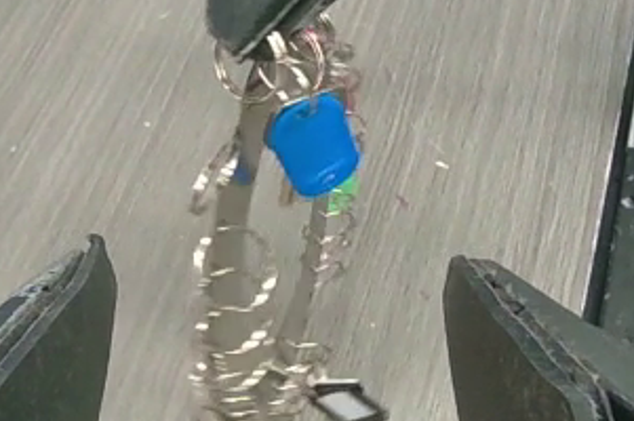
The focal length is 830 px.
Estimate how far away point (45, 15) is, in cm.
61.2
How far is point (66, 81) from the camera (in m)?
0.576
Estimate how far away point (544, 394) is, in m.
0.094
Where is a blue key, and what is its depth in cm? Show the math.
Position in the image: (312, 142)
Opposite edges: (295, 104), (336, 185)
Size in pixels = √((336 - 295)² + (185 - 104)²) = 91 px
True size ≈ 2.4 cm
Distance from the camera = focal length × true size / size in pixels = 830 × 2.4 / 91 = 21.9 cm
